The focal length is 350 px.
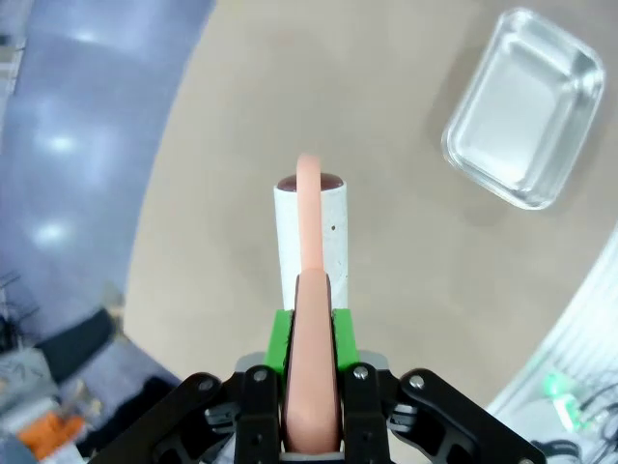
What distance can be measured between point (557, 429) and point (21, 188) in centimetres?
330.8

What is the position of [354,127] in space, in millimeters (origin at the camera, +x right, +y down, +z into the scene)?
(54, -127, 389)

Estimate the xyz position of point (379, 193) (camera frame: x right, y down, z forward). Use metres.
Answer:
(0.082, -0.050, 0.397)

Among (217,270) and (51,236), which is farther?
(51,236)

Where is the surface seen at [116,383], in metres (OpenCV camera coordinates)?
(-1.348, 1.024, 2.068)

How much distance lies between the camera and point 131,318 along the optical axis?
1.939ft

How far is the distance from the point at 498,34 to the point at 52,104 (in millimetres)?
2599

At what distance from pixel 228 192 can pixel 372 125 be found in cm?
20.8

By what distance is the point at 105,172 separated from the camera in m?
1.75

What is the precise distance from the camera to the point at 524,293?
0.36 metres

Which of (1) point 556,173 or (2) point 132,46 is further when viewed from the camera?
(2) point 132,46

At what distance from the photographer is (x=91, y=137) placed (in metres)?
1.74

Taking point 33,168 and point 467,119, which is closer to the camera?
point 467,119

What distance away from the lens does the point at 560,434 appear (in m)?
0.41

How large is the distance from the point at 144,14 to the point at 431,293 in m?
1.94

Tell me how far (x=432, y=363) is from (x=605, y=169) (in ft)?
1.08

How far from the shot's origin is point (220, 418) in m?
0.10

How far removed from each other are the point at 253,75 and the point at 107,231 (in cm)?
180.5

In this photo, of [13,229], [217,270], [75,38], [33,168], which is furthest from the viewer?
[13,229]

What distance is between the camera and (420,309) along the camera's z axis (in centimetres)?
41.1

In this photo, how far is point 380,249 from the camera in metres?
0.41

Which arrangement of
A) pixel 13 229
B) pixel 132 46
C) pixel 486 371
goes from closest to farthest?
pixel 486 371 < pixel 132 46 < pixel 13 229

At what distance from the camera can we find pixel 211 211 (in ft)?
1.56
